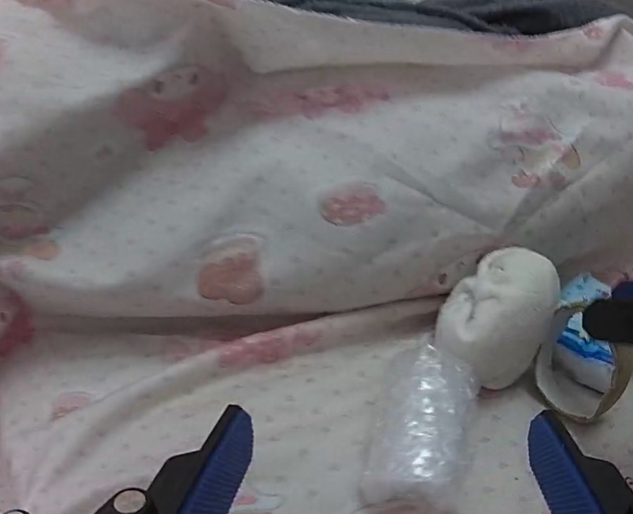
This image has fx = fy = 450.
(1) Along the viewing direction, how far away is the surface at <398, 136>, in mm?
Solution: 214
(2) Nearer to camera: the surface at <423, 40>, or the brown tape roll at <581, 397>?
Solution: brown tape roll at <581, 397>
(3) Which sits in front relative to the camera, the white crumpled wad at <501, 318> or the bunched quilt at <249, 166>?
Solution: white crumpled wad
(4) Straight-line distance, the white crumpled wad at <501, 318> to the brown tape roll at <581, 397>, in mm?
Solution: 69
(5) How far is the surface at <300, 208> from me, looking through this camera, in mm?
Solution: 203
